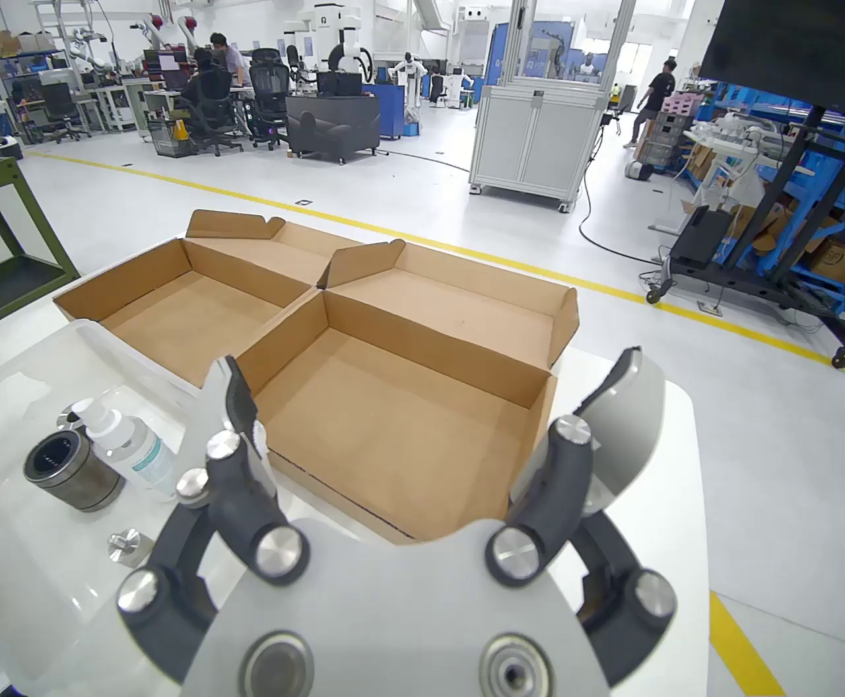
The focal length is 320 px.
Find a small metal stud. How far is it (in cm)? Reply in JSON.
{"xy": [127, 545], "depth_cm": 23.2}
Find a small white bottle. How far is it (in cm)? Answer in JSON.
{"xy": [123, 444], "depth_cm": 24.0}
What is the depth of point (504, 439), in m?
0.358
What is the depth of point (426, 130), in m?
4.945
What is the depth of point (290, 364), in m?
0.430
